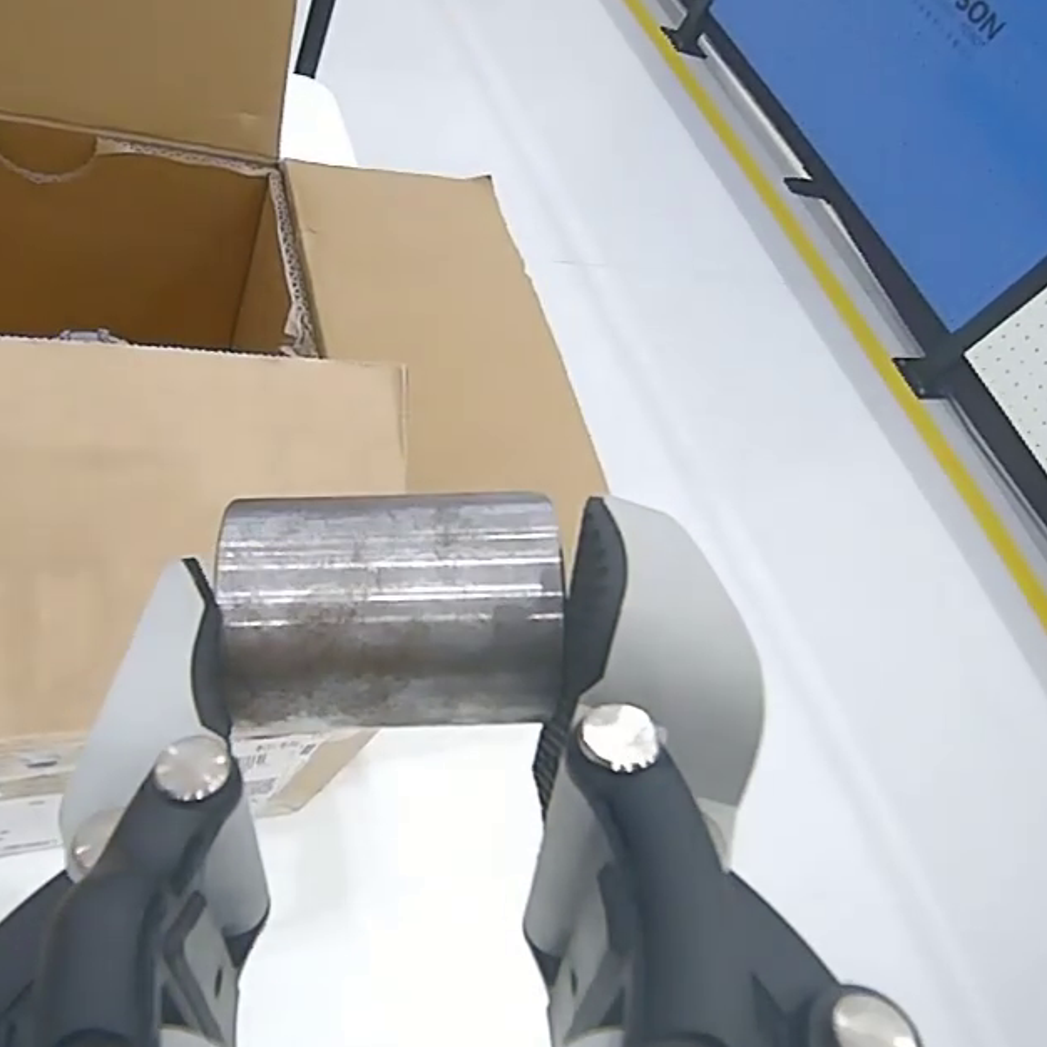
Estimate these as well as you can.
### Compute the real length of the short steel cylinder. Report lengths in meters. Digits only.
0.050

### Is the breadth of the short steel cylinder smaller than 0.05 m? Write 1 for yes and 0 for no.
1

